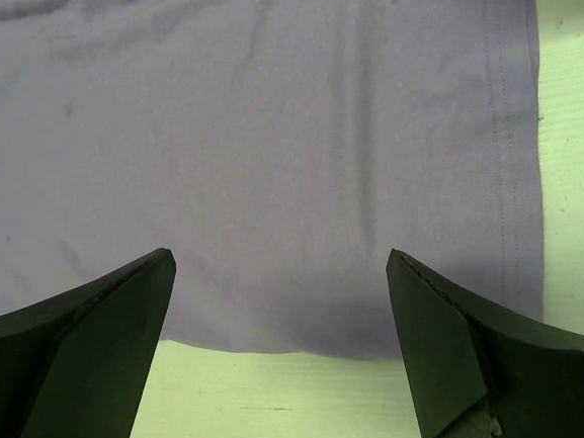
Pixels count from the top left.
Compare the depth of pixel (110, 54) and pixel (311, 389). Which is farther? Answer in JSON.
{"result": "pixel (110, 54)"}
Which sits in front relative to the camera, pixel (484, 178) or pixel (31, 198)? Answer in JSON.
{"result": "pixel (484, 178)"}
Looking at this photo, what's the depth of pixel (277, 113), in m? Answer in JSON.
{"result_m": 0.252}
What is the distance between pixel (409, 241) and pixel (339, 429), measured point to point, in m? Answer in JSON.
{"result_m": 0.126}
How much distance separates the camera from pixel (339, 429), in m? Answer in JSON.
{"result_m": 0.246}
